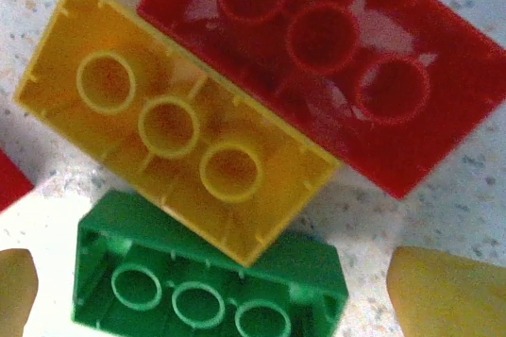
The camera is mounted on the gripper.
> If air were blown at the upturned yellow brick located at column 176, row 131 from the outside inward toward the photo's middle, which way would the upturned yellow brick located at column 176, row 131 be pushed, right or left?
right
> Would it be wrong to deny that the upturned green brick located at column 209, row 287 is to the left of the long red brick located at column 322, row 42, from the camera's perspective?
yes
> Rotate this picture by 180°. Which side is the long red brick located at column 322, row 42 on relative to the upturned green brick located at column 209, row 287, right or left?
left
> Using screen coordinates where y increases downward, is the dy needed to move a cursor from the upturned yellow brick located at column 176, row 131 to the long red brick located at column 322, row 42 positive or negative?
negative
